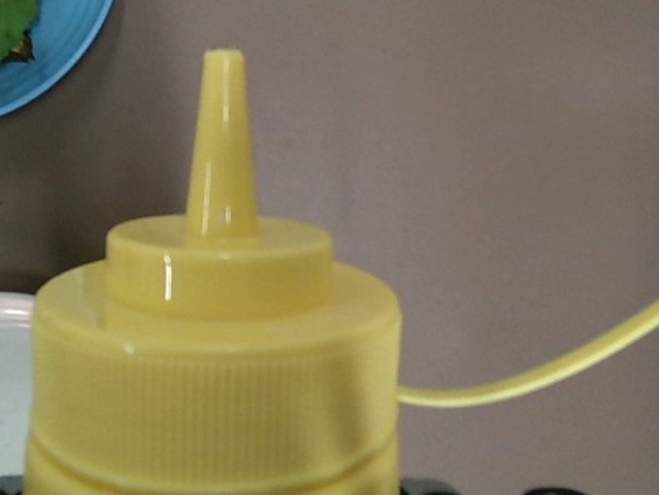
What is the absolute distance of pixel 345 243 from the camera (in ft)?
1.213

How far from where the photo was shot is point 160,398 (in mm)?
79

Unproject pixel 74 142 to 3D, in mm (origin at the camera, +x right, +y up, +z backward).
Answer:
(-138, 56, -332)

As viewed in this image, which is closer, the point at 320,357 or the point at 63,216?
the point at 320,357

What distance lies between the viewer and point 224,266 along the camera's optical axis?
8.7cm

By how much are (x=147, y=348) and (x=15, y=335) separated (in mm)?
284

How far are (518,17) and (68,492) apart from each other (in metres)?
0.374

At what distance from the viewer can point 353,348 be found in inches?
5.30

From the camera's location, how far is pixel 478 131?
383 mm

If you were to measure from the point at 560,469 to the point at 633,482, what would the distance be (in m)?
0.051

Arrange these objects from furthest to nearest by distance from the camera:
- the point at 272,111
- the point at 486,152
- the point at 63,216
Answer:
the point at 486,152 → the point at 272,111 → the point at 63,216

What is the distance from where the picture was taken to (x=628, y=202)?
0.408 metres

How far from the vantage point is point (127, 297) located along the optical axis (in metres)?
0.089

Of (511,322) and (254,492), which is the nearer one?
(254,492)

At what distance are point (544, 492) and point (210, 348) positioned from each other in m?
0.067

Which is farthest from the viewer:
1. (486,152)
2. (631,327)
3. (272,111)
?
(631,327)

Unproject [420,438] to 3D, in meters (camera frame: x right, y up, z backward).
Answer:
(0.053, -0.112, -0.389)

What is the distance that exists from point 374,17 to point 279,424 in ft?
1.062

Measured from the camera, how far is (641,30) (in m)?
0.402

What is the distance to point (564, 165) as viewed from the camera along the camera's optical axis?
1.302ft

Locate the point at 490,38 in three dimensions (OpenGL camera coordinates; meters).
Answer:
(0.095, 0.124, -0.380)

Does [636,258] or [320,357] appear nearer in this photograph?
[320,357]

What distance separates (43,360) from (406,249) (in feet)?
1.001
